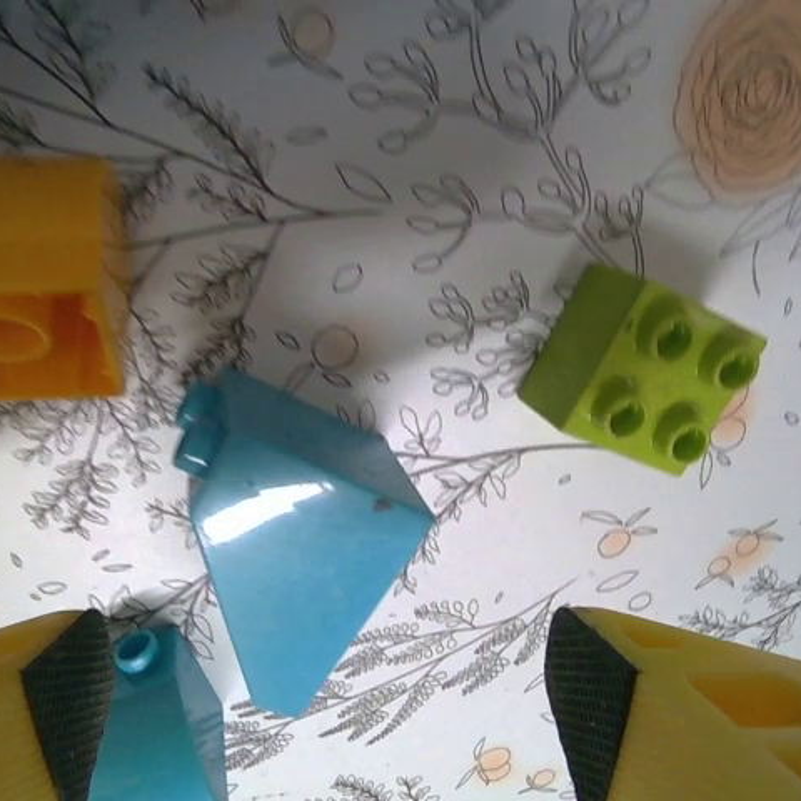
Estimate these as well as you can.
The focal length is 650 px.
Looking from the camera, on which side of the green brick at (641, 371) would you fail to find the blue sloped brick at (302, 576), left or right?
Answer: right
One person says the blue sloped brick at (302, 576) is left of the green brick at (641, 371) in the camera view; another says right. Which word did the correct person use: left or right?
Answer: left
